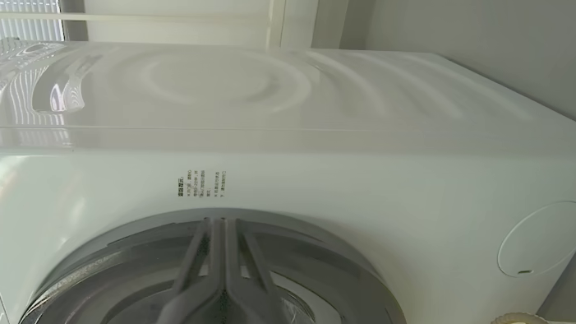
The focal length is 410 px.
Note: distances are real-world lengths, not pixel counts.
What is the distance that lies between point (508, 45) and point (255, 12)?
741mm

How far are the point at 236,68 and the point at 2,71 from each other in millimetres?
350

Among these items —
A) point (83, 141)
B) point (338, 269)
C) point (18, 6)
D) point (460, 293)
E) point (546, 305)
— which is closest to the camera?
point (83, 141)

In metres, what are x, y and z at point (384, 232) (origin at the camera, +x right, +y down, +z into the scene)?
(0.103, 0.077, 0.457)

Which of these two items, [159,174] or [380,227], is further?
[380,227]

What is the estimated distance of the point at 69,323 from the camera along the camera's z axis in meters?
0.403

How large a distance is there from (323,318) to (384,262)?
3.79 inches

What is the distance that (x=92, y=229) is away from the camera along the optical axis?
38.4cm

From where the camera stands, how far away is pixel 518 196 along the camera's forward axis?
1.548 feet

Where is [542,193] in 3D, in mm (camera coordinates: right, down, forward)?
(268, 35, 477)

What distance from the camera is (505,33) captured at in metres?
0.726

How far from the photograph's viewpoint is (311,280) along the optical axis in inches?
16.54

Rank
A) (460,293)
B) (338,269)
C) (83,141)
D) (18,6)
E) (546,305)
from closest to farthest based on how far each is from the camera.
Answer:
(83,141) → (338,269) → (460,293) → (546,305) → (18,6)

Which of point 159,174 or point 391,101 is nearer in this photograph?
point 159,174

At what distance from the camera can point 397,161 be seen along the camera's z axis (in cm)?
42.2

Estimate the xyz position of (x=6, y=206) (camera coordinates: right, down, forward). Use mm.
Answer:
(-275, 42, 351)

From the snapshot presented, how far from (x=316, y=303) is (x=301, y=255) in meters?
0.095

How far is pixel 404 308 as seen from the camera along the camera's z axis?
0.519m

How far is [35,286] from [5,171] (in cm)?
14.8

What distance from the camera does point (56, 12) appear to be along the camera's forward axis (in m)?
1.104

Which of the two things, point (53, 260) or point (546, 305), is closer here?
point (53, 260)

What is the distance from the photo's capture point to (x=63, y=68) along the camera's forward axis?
1.871 ft

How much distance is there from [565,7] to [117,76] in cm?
62.1
